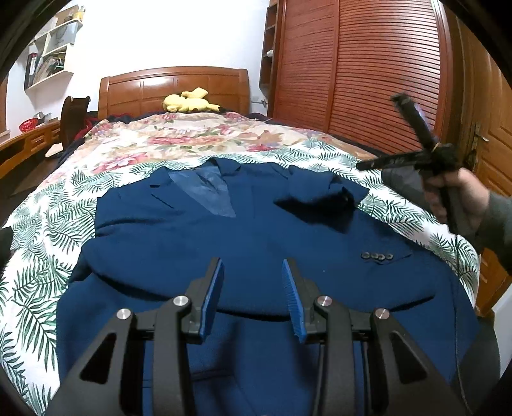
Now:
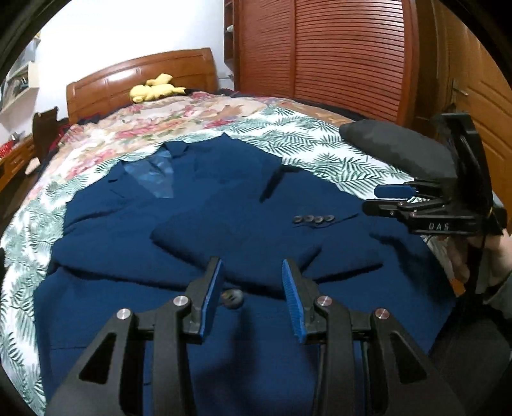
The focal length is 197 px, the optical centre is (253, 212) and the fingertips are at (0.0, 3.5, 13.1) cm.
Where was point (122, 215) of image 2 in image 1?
[169, 227]
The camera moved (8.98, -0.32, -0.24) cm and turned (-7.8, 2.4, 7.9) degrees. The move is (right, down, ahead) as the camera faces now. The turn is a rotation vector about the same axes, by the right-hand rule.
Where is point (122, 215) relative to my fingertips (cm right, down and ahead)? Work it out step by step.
Same point in image 1: (169, 227)
Lens distortion: too large to triangulate
Depth ≈ 26.4 cm
Right of the camera ≈ -21.1 cm
Down from the camera ≈ 0.4 cm
From the fingertips = (right, down, depth) − fingertips = (-21.1, 0.4, 26.4) − (0.0, 3.5, 13.1) = (-21.1, -3.1, 13.3) cm
Between the fingers? no
